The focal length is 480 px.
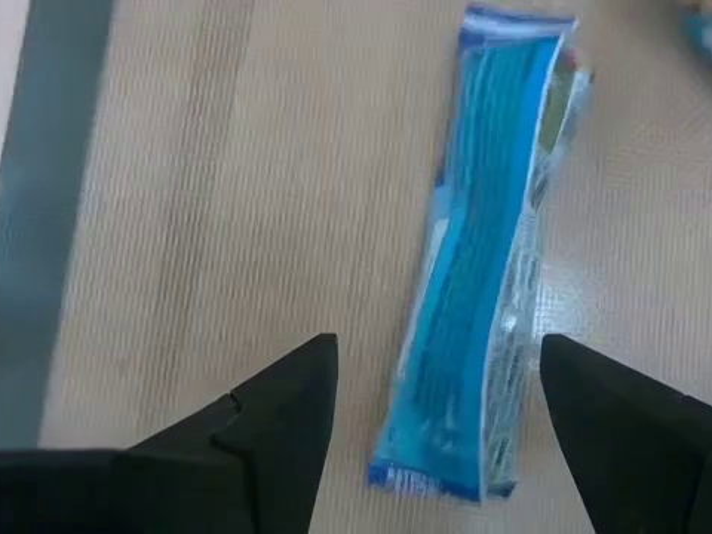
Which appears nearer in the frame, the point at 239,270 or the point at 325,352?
the point at 325,352

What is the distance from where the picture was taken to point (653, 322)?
0.139 meters

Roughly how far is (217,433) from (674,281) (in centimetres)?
13.9

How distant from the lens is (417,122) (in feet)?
0.504

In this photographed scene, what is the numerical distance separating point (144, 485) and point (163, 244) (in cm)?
12.4

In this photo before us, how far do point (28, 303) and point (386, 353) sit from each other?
109mm

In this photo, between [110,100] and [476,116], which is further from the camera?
[110,100]

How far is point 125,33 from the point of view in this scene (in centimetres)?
16.0

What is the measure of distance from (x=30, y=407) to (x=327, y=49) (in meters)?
0.142

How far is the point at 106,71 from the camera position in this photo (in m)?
0.159

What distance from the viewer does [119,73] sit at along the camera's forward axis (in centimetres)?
15.9

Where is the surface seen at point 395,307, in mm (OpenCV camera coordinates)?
(12, 13, 148)

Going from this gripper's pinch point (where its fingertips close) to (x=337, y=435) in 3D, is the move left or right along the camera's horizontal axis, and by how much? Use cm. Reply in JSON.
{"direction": "left", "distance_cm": 2.4}

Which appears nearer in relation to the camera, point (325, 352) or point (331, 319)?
point (325, 352)

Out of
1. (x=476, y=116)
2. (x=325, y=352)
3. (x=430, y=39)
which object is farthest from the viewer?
(x=430, y=39)

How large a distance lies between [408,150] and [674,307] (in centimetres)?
9.5

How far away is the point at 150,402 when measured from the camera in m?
0.148

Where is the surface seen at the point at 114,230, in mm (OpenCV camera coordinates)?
(-74, -11, 154)

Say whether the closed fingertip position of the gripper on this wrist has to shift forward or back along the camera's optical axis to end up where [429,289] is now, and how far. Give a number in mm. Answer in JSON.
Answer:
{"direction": "forward", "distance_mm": 25}

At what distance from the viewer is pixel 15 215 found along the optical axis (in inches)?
6.14

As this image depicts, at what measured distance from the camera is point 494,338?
0.127 meters

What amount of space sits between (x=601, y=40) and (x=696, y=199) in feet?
0.196

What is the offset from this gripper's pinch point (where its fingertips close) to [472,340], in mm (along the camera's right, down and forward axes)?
(12, 0, 18)

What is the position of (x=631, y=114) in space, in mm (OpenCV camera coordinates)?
(88, -49, 148)

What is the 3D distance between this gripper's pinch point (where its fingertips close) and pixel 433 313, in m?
0.024

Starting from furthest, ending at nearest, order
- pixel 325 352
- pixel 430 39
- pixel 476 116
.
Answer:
1. pixel 430 39
2. pixel 476 116
3. pixel 325 352

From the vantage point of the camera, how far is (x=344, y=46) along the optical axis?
15.7 cm
